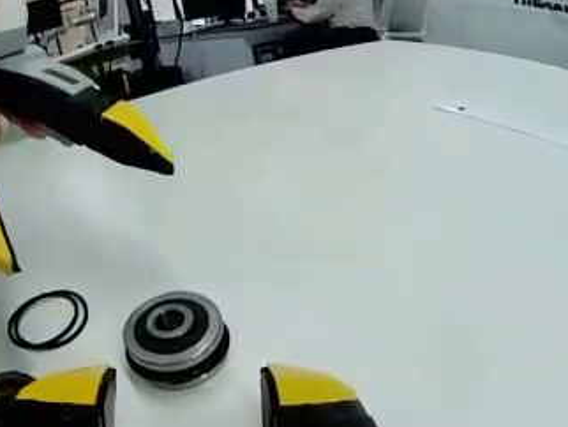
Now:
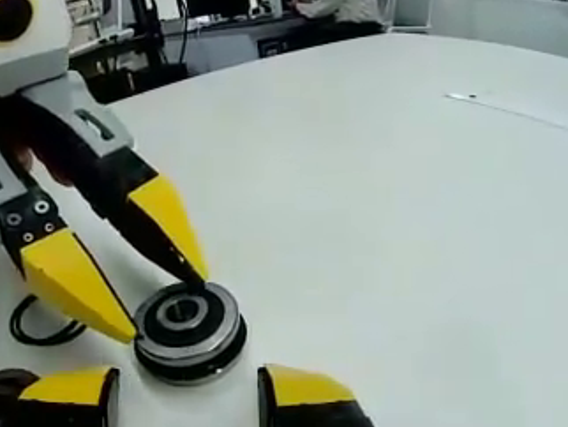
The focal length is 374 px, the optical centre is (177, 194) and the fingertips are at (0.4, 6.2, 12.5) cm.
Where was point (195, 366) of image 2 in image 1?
[181, 371]
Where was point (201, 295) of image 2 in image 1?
[188, 305]
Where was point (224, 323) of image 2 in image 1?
[209, 332]
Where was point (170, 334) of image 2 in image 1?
[158, 342]
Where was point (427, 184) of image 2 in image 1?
[413, 198]
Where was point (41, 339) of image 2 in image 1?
[38, 344]
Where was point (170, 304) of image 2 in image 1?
[158, 313]
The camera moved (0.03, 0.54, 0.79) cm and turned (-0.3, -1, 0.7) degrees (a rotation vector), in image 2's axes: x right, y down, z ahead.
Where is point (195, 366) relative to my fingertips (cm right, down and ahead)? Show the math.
In image 1: (181, 371)
Lens distortion: too large to triangulate
Depth ≈ 12.4 cm
Right of the camera ≈ 0.6 cm
Down from the camera ≈ 6.2 cm
From the fingertips = (right, down, depth) − fingertips = (0.6, 6.2, 12.4) − (0.4, 6.2, 12.5) = (0.2, 0.0, -0.1) cm
Between the fingers? yes
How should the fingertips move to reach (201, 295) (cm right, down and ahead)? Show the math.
In image 1: (188, 305)
Lens distortion: small
Without the rotation = (188, 305) rotated by (0.3, 1, -0.7) degrees = (196, 303)
Parallax in y = 303 − 295 = 8 px, too small to triangulate
Depth ≈ 14.4 cm
Right of the camera = (x − centre x) × depth / focal length = (201 − 177) × 14.4 / 374 = 0.9 cm
Down from the camera = (y − centre y) × depth / focal length = (295 − 194) × 14.4 / 374 = 3.9 cm
From the fingertips = (right, down, depth) − fingertips = (0.9, 3.9, 14.4) − (0.4, 6.2, 12.5) = (0.5, -2.3, 1.9) cm
Between the fingers? no
